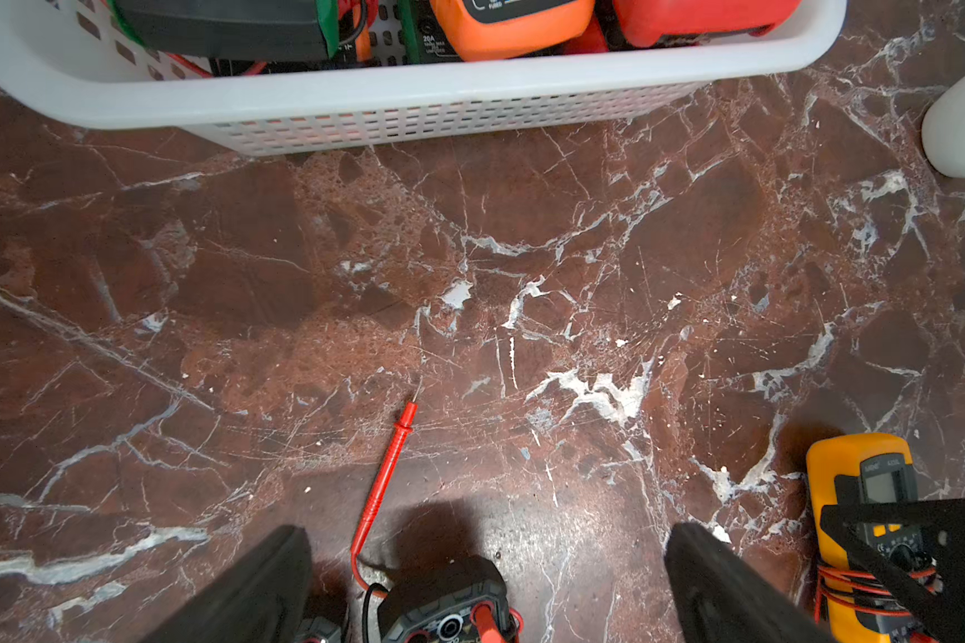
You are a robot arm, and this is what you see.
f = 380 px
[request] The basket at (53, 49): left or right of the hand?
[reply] left
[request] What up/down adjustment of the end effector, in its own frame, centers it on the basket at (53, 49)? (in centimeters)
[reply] up: 11.1
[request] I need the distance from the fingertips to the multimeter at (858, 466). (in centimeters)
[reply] 29.2
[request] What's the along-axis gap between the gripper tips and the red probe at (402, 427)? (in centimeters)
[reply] 11.3
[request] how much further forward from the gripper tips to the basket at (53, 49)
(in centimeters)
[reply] 9.0
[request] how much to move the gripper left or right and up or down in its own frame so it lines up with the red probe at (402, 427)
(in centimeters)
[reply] left: 5.0, down: 6.1
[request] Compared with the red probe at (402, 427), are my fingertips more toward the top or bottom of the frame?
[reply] bottom
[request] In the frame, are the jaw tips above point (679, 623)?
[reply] yes
